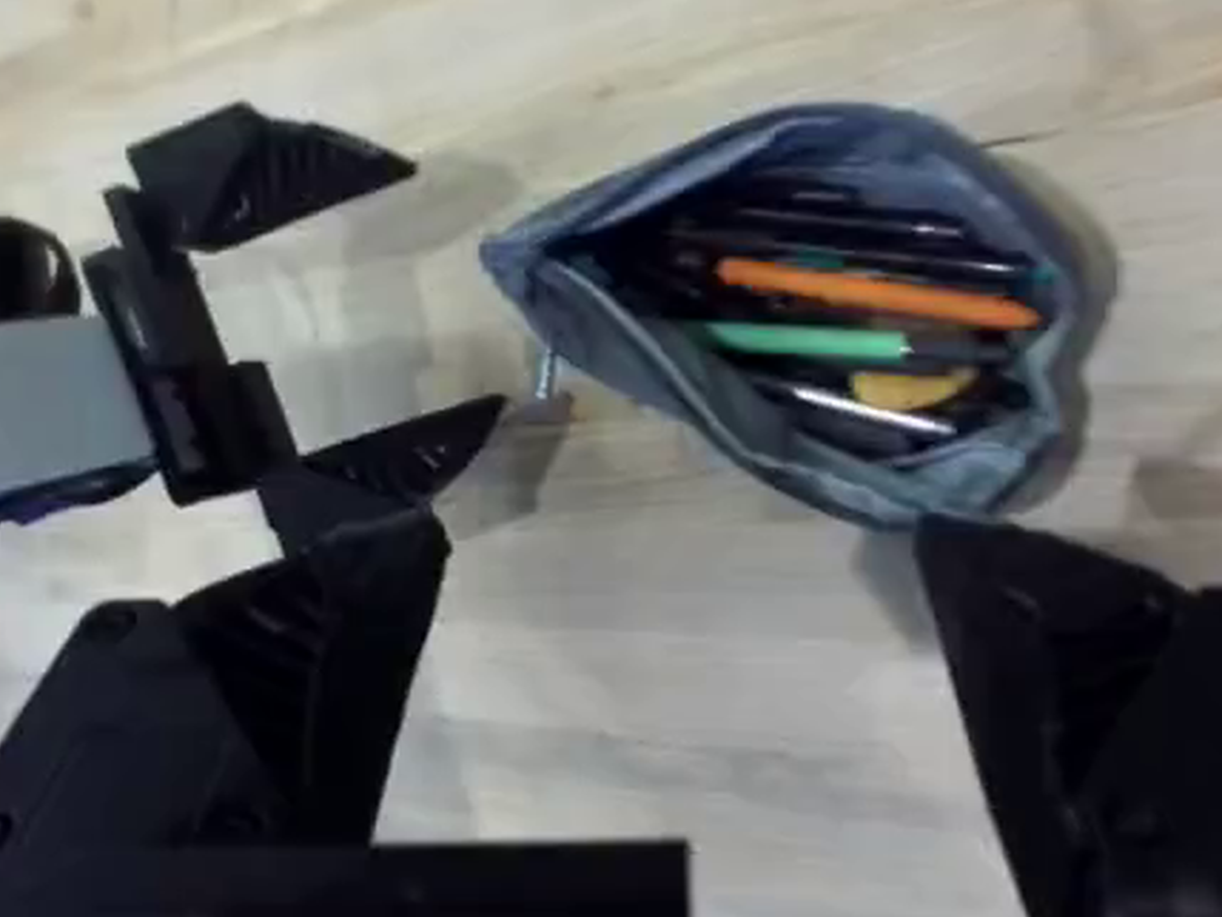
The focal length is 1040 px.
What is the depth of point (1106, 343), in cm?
35.7
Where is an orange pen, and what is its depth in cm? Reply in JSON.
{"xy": [853, 291], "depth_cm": 36.4}
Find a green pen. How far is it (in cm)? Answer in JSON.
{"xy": [790, 340], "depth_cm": 37.1}
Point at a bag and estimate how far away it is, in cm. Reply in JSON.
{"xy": [884, 152], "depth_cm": 32.7}
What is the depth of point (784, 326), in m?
0.375
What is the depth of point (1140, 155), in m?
0.353
